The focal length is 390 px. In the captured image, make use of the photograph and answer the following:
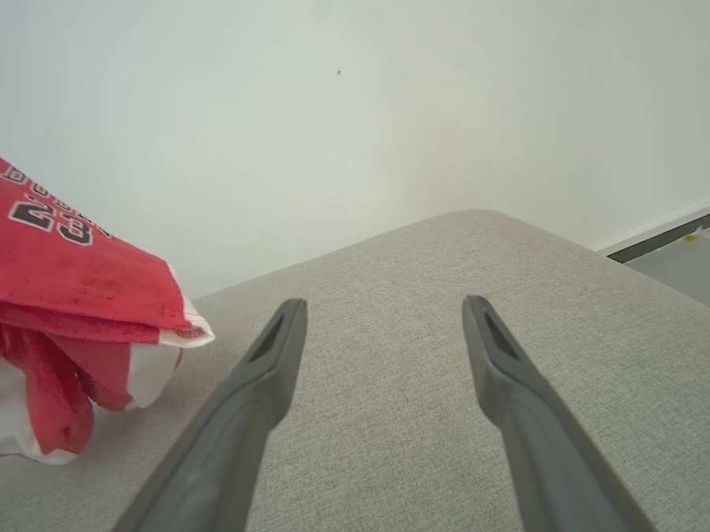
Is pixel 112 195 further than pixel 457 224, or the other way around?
pixel 112 195

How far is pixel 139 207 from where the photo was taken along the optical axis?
61.1 cm

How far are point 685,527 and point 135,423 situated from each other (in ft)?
1.087

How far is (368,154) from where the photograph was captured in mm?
646

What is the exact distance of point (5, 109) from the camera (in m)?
0.544

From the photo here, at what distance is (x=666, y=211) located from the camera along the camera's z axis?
802 mm

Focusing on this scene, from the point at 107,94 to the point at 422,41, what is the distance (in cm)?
44.9

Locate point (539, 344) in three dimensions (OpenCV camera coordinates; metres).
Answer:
(0.128, 0.054, 0.250)

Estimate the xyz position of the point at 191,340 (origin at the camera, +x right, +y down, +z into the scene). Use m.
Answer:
(-0.093, 0.043, 0.230)

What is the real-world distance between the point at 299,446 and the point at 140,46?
22.21 inches

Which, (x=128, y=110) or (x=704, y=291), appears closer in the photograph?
(x=128, y=110)

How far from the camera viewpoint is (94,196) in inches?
23.45

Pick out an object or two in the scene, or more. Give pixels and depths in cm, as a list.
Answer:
- garment (18, 300): 18.1 cm

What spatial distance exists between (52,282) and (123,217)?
46.4 centimetres

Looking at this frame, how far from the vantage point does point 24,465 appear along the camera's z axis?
27.2cm

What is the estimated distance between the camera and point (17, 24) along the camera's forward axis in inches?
20.47

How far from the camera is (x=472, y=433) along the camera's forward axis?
0.677ft

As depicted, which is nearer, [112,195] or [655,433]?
[655,433]
